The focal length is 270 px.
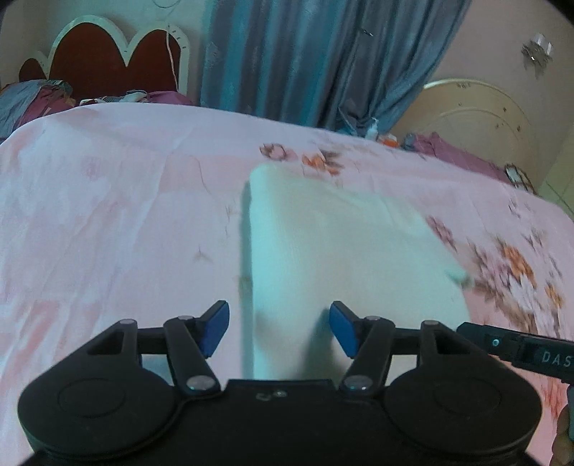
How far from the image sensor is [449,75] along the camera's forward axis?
1187 millimetres

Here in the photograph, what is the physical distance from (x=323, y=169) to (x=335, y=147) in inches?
3.74

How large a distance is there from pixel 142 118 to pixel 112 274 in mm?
320

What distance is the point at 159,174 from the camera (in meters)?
0.281

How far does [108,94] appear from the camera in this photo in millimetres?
1172

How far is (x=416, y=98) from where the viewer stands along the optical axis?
1311mm

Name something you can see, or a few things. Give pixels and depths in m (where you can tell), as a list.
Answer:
- pale cream garment (340, 258)
- bed (107, 214): 0.230 m
- red scalloped headboard (107, 61): 1.031 m

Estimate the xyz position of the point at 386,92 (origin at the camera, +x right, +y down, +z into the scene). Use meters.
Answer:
(0.622, -0.892, 1.307)

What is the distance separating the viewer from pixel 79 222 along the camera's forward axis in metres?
0.213

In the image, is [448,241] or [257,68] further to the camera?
[257,68]

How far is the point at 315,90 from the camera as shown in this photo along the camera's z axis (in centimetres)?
128.0

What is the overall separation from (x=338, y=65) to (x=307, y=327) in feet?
4.884

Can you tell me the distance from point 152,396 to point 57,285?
193 millimetres

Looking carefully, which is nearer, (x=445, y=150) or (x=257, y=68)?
(x=257, y=68)

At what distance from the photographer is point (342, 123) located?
1.413 metres

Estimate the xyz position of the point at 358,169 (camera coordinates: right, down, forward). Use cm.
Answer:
(11.8, -11.3, 38.7)

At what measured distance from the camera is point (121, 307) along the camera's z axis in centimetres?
17.3

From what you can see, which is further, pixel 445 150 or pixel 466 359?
pixel 445 150
